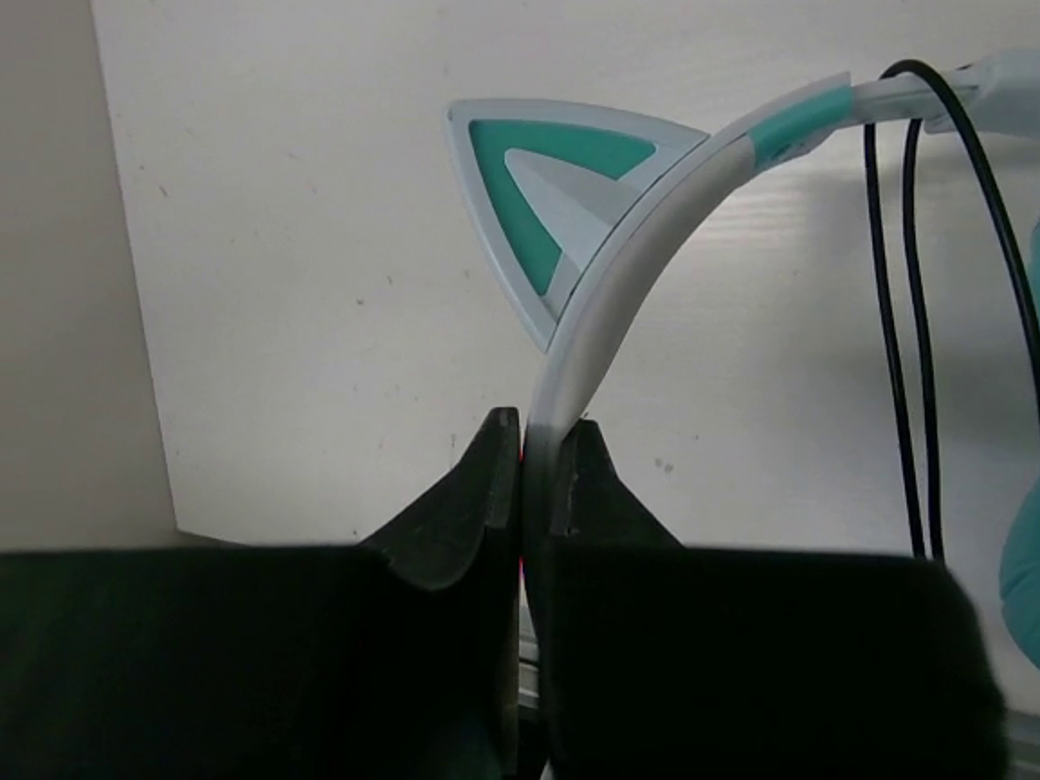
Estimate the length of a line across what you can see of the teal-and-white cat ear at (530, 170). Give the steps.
Real size ≈ 4.0 cm
Edge pixels: (449, 109), (610, 231)
Size in pixels = √((610 − 449)² + (231 − 109)²) = 202 px
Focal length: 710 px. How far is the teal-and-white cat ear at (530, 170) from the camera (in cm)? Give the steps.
Depth = focal length × real size ÷ size in pixels = 710 × 4.0 ÷ 202 = 14.1 cm
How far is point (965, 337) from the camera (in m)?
0.249
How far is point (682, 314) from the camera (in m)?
0.299
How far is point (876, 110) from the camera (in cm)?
13.1
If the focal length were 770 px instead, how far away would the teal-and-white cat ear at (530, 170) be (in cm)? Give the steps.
Depth = focal length × real size ÷ size in pixels = 770 × 4.0 ÷ 202 = 15.2 cm
